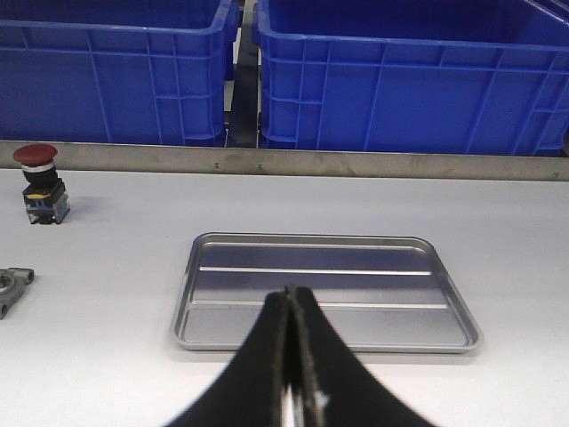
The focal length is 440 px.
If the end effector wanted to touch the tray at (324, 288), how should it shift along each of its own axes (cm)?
right 3.4, down 13.7 and forward 24.1
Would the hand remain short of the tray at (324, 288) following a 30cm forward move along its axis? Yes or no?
no
